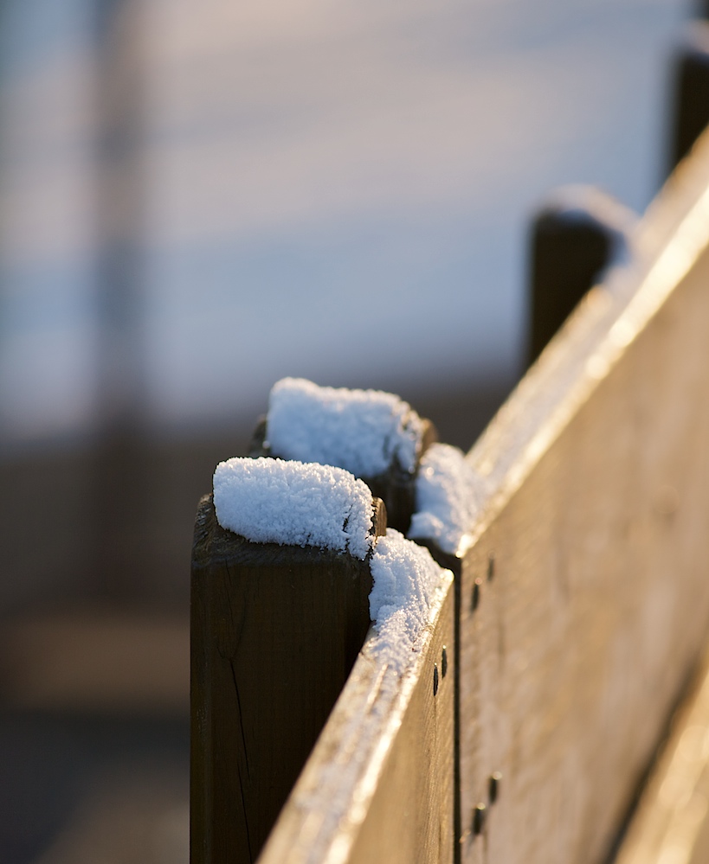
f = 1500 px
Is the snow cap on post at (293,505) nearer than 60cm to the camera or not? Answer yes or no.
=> no
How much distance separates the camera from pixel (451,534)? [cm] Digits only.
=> 90.0
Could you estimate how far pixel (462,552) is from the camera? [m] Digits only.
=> 0.889
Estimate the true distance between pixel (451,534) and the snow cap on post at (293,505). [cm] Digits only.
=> 14.2
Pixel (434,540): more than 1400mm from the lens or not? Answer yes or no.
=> no
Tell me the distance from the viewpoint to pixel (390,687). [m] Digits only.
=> 0.741
